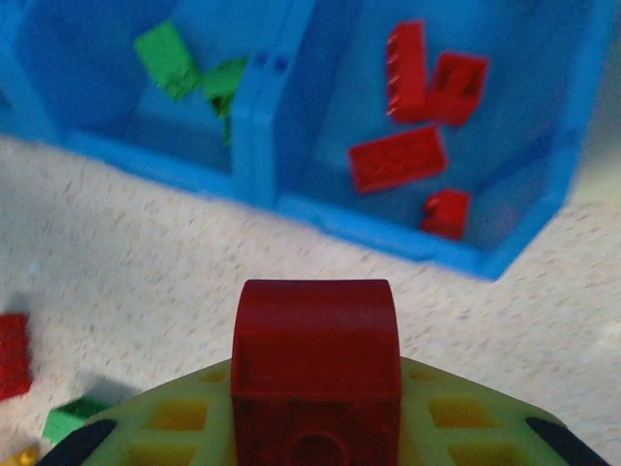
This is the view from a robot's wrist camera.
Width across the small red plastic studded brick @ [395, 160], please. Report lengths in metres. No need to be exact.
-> 0.03 meters
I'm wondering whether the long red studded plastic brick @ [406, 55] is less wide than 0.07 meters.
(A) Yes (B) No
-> A
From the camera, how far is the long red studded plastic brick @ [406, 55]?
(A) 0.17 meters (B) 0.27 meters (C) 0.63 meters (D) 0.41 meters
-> B
